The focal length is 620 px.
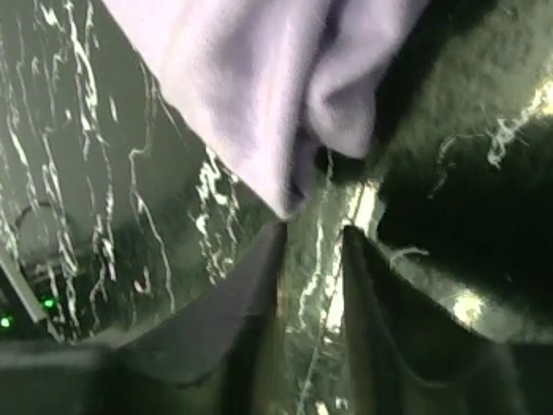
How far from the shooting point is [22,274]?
0.553m

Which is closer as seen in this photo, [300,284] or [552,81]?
[552,81]

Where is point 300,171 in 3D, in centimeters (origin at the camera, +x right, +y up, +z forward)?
(0.5, 0.8, 13.4)

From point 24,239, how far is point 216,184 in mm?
339

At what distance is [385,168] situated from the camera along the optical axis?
139mm

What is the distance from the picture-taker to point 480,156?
0.117 metres

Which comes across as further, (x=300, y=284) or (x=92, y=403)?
(x=300, y=284)

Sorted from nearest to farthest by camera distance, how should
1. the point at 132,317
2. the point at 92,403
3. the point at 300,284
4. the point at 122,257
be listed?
the point at 92,403 → the point at 300,284 → the point at 122,257 → the point at 132,317

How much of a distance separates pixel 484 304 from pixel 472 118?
4.1 cm

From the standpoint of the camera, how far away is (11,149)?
0.426 meters

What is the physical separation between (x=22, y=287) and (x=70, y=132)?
30.8 cm

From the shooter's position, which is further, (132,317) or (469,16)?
(132,317)

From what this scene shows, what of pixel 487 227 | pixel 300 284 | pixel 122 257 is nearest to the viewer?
pixel 487 227

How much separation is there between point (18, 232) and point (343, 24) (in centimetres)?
45.2

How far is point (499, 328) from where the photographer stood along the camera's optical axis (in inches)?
5.09

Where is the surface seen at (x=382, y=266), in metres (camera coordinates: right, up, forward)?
(0.020, -0.011, 0.116)

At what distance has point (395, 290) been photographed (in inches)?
4.08

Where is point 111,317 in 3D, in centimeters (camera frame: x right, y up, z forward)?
(-9.4, -6.2, 36.9)

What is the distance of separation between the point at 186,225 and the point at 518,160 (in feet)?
0.498

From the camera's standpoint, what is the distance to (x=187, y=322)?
0.301ft

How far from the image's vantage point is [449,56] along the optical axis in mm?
114

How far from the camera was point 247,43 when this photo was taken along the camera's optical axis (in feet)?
0.386

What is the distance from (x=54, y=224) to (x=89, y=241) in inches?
2.45
